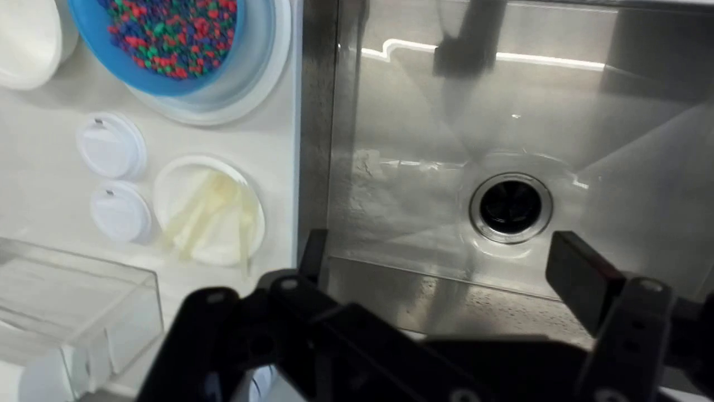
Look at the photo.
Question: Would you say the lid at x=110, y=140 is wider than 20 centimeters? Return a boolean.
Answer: False

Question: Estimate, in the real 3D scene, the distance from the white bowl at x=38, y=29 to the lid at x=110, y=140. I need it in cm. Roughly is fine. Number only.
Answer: 14

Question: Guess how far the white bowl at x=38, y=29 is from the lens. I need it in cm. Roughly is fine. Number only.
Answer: 46

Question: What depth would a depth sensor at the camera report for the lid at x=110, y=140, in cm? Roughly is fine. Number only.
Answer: 50

